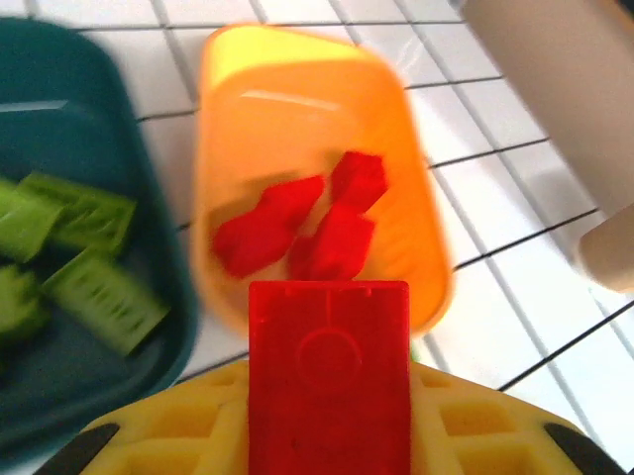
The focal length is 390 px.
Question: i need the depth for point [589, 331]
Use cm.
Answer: ~35.9 centimeters

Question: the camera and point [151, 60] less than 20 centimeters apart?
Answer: no

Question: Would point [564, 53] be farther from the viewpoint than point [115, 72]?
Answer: yes

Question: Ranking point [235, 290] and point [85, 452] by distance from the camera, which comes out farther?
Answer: point [235, 290]

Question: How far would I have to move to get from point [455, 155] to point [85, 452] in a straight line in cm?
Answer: ~40.9 centimeters

